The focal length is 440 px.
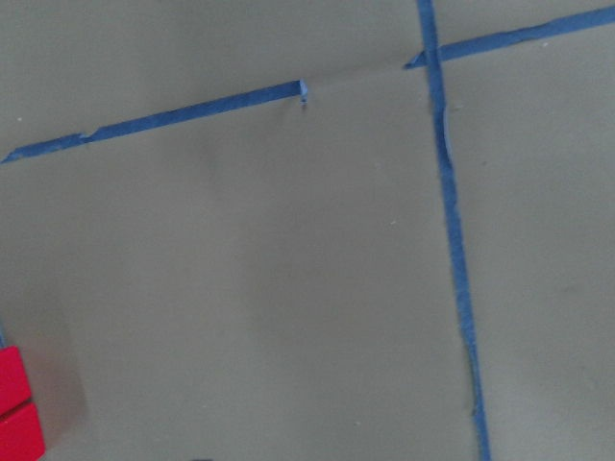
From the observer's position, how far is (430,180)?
1.017 ft

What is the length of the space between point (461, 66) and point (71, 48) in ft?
0.970

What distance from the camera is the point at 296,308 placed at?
0.341 m

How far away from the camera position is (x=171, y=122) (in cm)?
34.1

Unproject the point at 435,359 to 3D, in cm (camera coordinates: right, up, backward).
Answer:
(9.3, -9.6, -32.5)

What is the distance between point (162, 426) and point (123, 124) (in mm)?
253

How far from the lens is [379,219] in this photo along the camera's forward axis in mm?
320

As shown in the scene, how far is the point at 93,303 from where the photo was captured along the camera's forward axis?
37.4cm

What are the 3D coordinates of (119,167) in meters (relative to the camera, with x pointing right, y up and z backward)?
(-0.151, 0.049, -0.354)

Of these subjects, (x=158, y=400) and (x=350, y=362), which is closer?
(x=350, y=362)

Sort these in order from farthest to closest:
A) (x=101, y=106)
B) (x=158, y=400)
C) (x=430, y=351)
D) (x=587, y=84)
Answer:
(x=158, y=400)
(x=101, y=106)
(x=430, y=351)
(x=587, y=84)

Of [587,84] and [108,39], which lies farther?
[108,39]

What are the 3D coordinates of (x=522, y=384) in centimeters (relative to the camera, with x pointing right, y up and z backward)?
(15.2, -11.1, -31.6)

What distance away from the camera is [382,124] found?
1.022 feet

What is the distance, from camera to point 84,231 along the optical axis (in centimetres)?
36.7

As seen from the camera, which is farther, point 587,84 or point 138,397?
point 138,397

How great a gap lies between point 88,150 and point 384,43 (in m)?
0.243

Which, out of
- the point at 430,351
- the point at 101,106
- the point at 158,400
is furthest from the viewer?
the point at 158,400

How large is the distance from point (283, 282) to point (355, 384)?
0.095 metres

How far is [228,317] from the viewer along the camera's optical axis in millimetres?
352

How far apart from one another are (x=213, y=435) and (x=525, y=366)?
24.9 centimetres

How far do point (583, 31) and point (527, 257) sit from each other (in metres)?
0.150

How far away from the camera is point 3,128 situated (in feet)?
1.213
